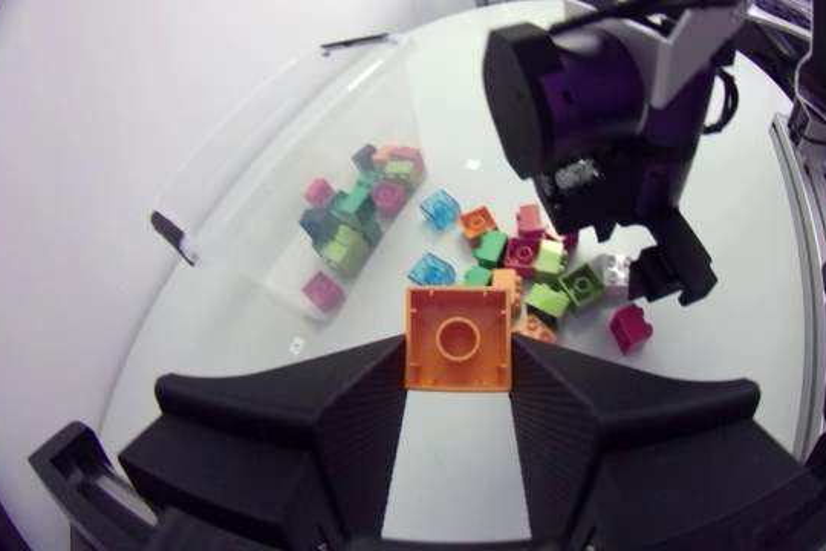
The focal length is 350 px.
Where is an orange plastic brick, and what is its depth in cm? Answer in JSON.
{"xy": [459, 320], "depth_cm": 10.1}
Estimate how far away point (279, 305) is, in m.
0.37
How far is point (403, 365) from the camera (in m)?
0.10
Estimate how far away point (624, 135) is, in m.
0.15
